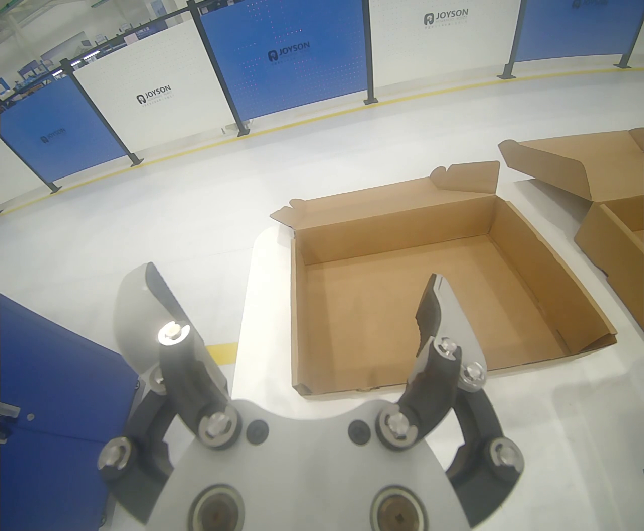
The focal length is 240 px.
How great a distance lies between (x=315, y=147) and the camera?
229.4 cm

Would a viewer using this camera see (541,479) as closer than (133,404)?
Yes

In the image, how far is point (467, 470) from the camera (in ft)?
0.20

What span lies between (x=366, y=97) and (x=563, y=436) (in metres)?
3.27

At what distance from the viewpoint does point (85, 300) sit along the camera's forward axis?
1613 mm

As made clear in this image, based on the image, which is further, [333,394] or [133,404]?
[133,404]

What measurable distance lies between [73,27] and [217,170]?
2149 mm

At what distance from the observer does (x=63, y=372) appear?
0.82m

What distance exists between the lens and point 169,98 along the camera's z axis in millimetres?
2549

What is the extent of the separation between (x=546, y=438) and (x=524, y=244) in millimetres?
224

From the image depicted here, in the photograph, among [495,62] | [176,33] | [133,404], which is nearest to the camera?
[133,404]

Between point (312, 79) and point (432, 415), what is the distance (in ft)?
10.42

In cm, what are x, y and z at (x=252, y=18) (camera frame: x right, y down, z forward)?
(-55.0, -225.1, 204.6)

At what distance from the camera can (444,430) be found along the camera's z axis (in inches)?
9.41

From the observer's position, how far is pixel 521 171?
0.45 m

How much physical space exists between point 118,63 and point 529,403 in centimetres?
368.7

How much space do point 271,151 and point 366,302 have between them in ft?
8.08

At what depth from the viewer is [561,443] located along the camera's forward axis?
0.21 meters

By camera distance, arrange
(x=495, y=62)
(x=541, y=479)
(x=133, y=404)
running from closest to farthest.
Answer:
(x=541, y=479)
(x=133, y=404)
(x=495, y=62)

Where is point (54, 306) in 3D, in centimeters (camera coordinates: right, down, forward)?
(-190.0, 30.8, 164.4)

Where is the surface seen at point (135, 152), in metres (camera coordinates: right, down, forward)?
(-2.307, -1.463, 3.015)

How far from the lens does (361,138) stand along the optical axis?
2.23 meters
